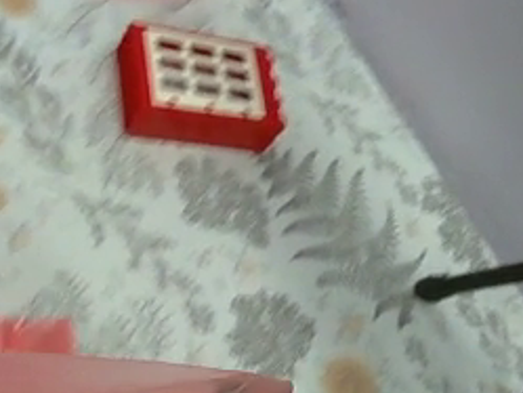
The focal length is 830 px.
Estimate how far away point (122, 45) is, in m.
0.514
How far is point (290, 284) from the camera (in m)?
0.518
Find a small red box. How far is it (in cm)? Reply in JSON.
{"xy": [194, 87], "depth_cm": 50.2}
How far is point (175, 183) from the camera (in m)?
0.508
